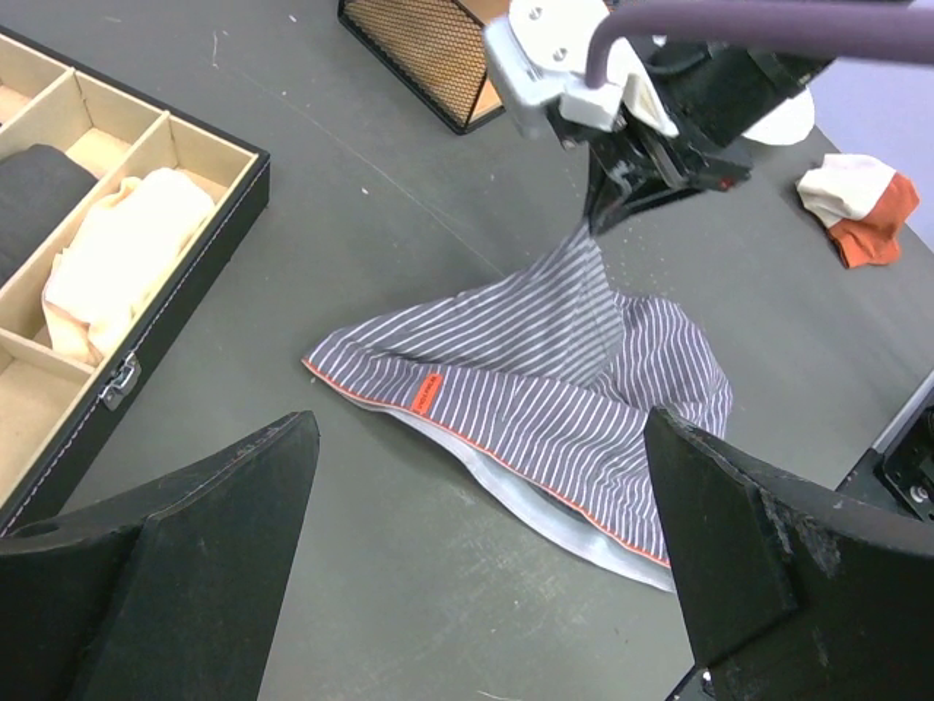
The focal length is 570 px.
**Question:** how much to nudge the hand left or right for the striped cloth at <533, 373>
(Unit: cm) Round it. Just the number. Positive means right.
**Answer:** 4

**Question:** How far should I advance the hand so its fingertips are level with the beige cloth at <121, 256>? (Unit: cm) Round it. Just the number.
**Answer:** 15

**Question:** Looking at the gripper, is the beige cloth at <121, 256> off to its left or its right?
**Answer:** left

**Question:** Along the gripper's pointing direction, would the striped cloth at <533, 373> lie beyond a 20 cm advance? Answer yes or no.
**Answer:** No

